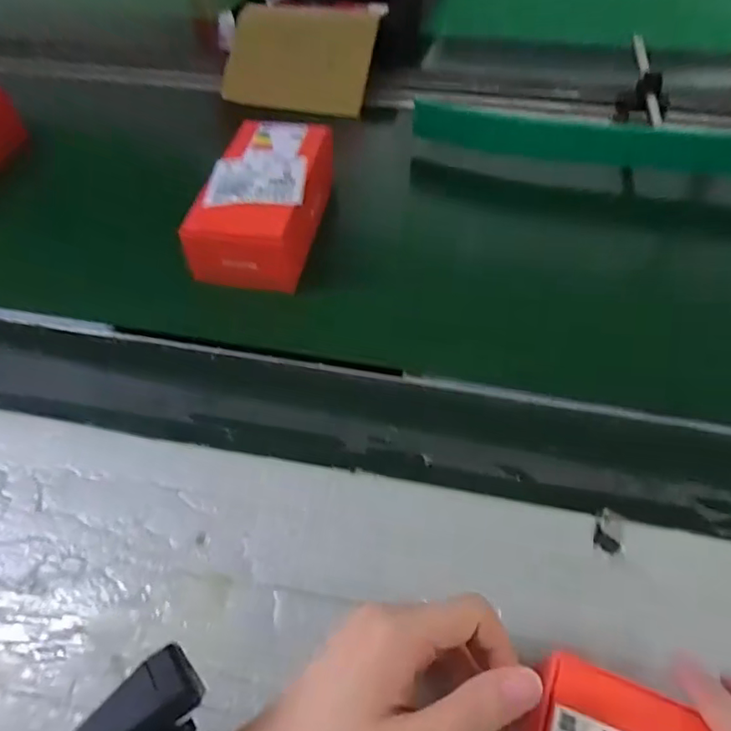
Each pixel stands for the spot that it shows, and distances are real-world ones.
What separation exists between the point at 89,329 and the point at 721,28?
45.59 inches

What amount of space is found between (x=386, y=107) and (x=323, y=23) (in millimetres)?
113

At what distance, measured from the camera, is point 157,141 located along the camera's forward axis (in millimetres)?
663

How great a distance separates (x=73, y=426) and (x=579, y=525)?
359 millimetres

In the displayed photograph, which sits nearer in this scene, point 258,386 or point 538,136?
point 258,386

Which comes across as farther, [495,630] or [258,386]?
[258,386]

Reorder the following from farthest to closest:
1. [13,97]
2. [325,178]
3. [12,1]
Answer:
[12,1], [13,97], [325,178]

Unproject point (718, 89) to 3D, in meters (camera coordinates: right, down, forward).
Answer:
(0.674, -0.526, 1.055)

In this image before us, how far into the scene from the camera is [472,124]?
0.627 meters

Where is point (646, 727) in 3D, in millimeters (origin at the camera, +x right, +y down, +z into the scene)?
(122, 157, 240)

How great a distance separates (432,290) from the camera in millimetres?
711

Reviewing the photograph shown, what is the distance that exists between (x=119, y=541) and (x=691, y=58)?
1246 millimetres

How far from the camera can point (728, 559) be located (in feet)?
1.081

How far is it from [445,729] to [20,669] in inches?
9.79

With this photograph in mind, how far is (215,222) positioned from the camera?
458mm

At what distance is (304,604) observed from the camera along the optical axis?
330 mm

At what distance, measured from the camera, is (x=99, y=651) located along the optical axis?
0.320m

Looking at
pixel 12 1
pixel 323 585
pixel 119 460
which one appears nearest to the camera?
pixel 323 585

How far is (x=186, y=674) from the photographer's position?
245 mm

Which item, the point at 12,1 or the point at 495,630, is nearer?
the point at 495,630

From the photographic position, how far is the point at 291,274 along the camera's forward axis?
0.487 metres

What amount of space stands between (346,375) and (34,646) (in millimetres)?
257

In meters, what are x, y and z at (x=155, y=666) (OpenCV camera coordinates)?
(-0.091, 0.131, 0.240)
